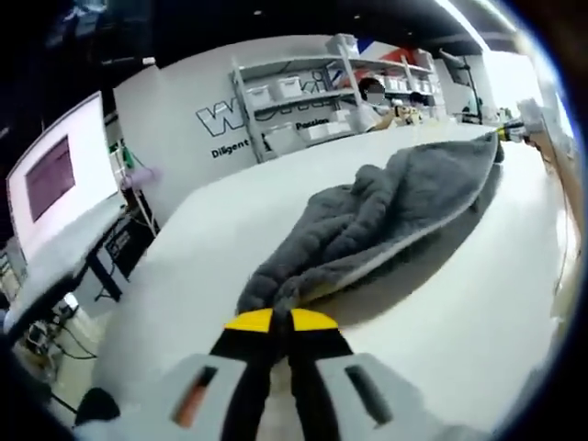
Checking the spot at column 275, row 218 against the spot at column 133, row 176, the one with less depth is the spot at column 275, row 218.
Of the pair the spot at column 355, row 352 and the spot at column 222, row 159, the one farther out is the spot at column 222, row 159.
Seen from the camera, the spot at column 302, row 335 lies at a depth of 8 centimetres.
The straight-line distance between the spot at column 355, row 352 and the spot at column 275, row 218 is 26 centimetres.
